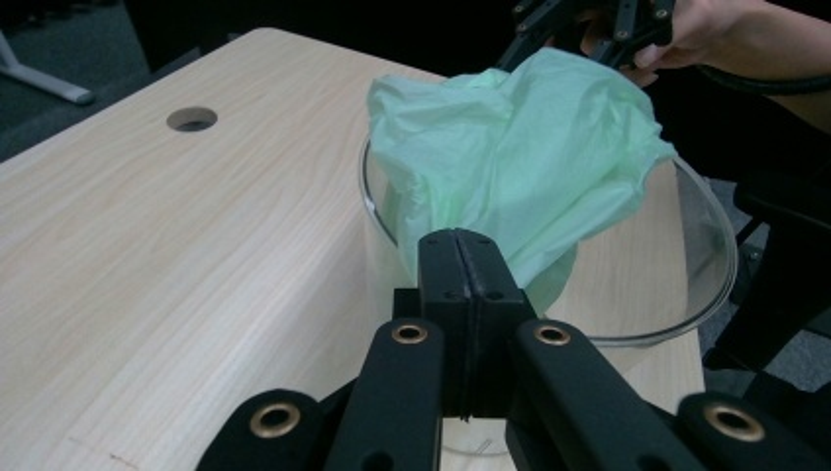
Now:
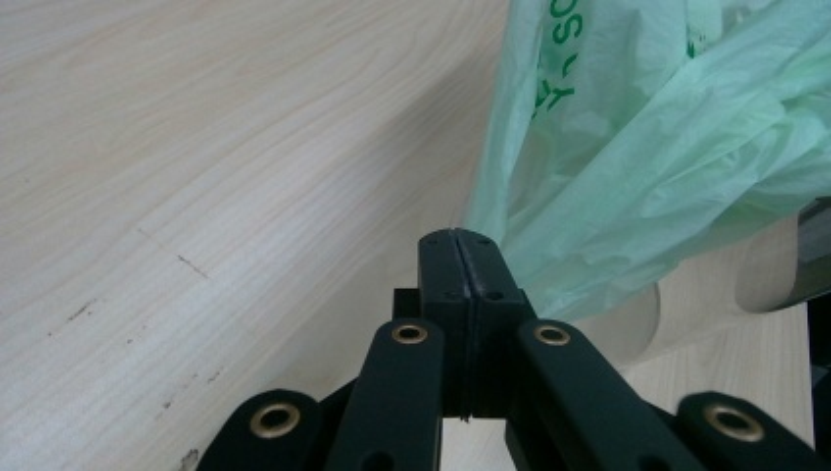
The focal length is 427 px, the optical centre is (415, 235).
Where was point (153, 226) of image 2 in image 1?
[84, 430]
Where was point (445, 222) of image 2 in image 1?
[356, 348]
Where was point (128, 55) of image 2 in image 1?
[49, 260]
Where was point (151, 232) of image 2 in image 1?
[82, 437]
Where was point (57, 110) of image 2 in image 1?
out of view
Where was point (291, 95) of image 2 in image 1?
[203, 258]
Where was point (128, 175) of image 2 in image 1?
[56, 384]
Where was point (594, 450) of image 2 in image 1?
on the gripper
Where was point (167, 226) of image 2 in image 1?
[97, 426]
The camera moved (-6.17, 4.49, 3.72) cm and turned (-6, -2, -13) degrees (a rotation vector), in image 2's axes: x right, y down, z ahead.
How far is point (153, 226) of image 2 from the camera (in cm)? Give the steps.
Same point in image 1: (84, 430)
Lens distortion: small
With the camera's turn undone = (84, 430) rotated by (6, 2, 13) degrees = (89, 302)
Parallax in y = 302 - 226 = 76 px
Pixels from centre = 302 - 235 = 67 px
Depth = (focal length · move down - pixels from centre · move ahead) / parallax = (427 · 4.49 - 67 · 3.72) / 76 = (1917.23 - 249.24) / 76 = 1667.99 / 76 = 21.9 cm
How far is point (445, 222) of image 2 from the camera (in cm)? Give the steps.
Same point in image 1: (356, 348)
Lens distortion: small
With the camera's turn undone = (356, 348) rotated by (6, 2, 13) degrees = (354, 287)
Parallax in x = 354 - 445 = -91 px
Pixels from centre = 354 - 415 = -61 px
Depth = (focal length · move right - pixels from centre · move ahead) / parallax = (427 · (-6.17) - (-61) · 3.72) / (-91) = (-2634.59 - (-226.92)) / (-91) = -2407.67 / (-91) = 26.5 cm
